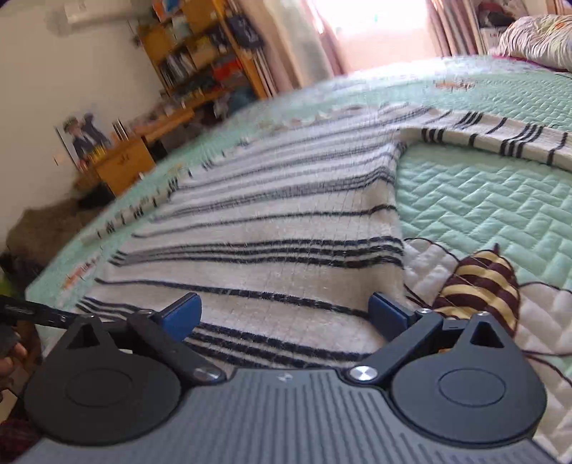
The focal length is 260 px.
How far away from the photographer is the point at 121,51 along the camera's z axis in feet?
5.88

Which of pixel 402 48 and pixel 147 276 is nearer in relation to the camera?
pixel 147 276

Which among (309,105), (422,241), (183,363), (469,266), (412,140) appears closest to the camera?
(183,363)

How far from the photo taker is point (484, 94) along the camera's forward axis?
381 millimetres

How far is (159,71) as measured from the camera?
220.9cm

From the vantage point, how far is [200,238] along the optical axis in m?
0.28

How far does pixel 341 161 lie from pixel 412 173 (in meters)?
0.09

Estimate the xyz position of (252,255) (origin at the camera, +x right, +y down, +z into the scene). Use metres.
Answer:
(-0.028, 0.020, 0.214)

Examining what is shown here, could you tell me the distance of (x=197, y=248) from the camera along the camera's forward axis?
0.26 m

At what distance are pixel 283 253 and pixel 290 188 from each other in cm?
11.3

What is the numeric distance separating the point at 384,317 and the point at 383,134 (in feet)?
0.95

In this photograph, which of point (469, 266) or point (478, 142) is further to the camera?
point (478, 142)

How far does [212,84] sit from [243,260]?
2.53m

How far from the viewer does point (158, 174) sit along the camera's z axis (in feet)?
2.86

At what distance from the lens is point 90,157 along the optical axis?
1.58 m

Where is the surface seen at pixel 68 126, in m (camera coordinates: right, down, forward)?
(-1.713, -0.821, 1.438)

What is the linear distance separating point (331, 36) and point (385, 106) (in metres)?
2.10

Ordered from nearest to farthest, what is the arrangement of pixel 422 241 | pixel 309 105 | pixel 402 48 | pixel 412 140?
pixel 422 241 → pixel 412 140 → pixel 309 105 → pixel 402 48

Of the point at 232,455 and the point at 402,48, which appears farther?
the point at 402,48

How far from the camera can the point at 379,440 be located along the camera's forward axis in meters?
0.04

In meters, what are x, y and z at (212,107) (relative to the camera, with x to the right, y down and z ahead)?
(-0.708, -1.188, 2.303)

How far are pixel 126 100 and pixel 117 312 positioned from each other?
2.50m

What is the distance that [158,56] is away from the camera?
2.09m
